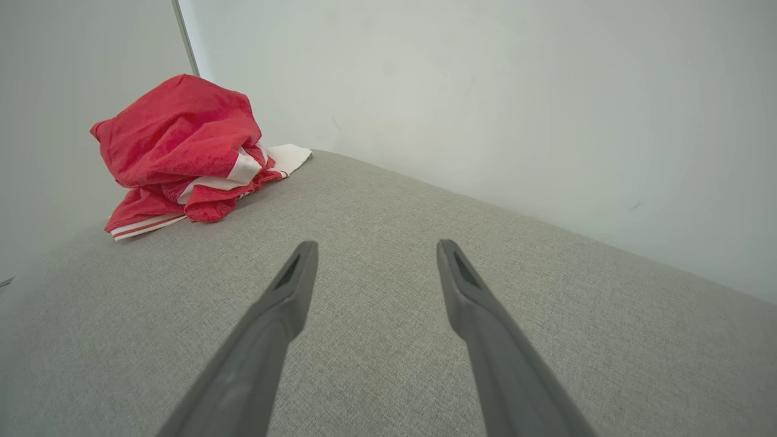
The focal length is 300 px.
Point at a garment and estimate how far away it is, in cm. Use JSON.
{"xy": [181, 152], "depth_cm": 31.4}
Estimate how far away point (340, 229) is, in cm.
32.2
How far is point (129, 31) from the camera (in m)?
0.690
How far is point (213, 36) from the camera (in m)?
0.794
